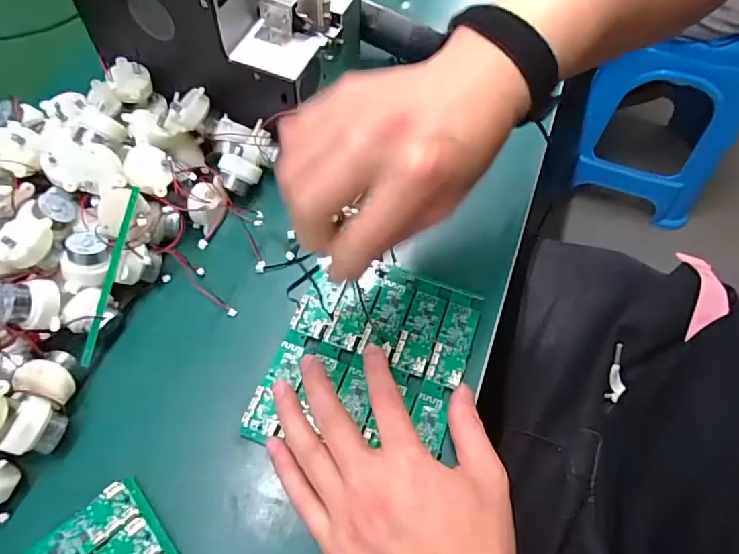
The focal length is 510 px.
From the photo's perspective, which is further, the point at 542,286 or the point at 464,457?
the point at 542,286

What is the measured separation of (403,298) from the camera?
0.36 meters

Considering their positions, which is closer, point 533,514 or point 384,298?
point 384,298

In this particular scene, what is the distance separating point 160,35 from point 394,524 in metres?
0.36

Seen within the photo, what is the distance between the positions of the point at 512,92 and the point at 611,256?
12.40 inches

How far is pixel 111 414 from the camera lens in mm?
323

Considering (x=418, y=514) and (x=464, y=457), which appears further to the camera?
(x=464, y=457)

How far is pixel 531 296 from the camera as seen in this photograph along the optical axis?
0.50m

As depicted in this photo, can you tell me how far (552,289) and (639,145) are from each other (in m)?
1.11

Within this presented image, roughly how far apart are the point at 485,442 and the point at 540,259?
26.3 cm

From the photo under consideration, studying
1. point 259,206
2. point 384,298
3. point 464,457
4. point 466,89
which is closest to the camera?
point 466,89

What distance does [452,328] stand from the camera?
0.35m

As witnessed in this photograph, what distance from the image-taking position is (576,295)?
483mm

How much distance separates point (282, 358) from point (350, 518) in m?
0.11

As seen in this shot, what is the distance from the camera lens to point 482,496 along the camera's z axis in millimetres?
269

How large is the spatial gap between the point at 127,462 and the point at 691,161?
1.24 m

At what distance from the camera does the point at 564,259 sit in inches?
20.00

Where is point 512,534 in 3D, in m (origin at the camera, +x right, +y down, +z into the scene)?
(0.074, 0.133, 0.263)

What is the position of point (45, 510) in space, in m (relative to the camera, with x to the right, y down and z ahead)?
(-0.184, 0.133, 0.291)

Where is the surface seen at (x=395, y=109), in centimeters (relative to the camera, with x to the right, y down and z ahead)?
(1.2, -7.8, 23.8)

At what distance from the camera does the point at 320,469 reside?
28.4 cm

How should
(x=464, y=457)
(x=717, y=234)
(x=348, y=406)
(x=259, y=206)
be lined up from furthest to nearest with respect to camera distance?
(x=717, y=234) > (x=259, y=206) > (x=348, y=406) > (x=464, y=457)

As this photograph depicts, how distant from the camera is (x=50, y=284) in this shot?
1.041 ft
